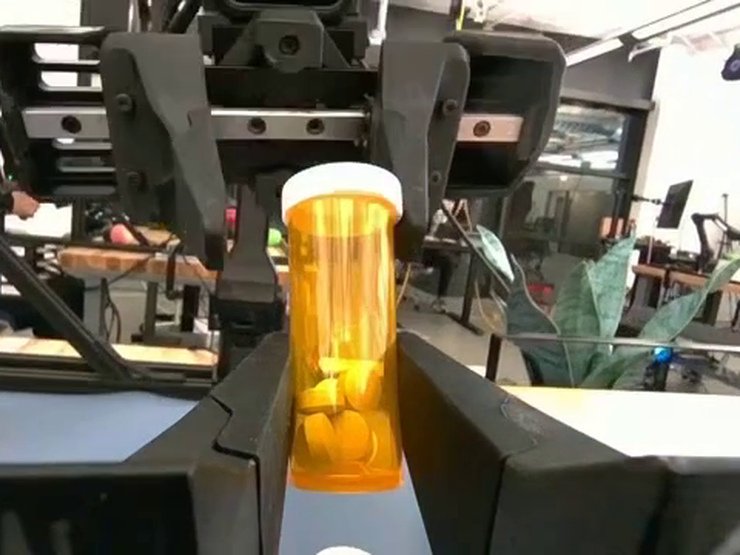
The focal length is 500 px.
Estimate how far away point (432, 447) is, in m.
0.082
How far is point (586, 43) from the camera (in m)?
3.993
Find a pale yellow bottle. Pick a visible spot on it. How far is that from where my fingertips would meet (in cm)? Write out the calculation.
Where the fingertips would meet: pixel (355, 359), depth ~ 10.9 cm
Pale yellow bottle: pixel (343, 198), depth ~ 9.9 cm
Ahead = object depth - fingertip depth = 9.9 - 10.9 = -1.0 cm
Right of the fingertips ~ -0.3 cm
Down from the fingertips ~ -3.4 cm
Total distance = sqrt(ahead**2 + right**2 + down**2) = sqrt((-1.0)**2 + (-0.3)**2 + (-3.4)**2) = 3.6 cm
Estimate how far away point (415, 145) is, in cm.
13.0
